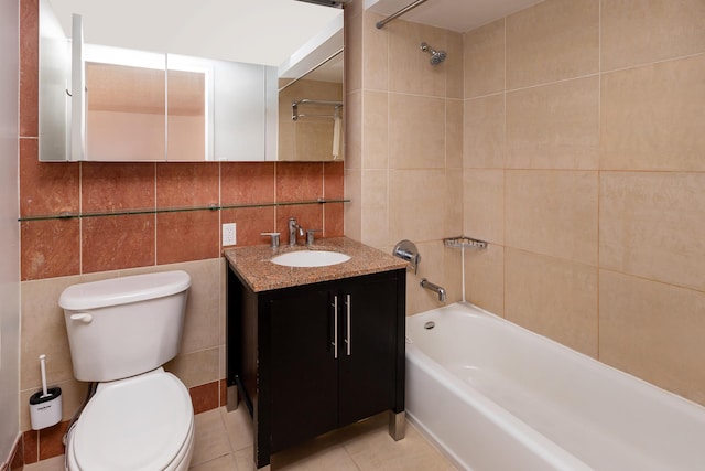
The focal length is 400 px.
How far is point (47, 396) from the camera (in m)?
1.619
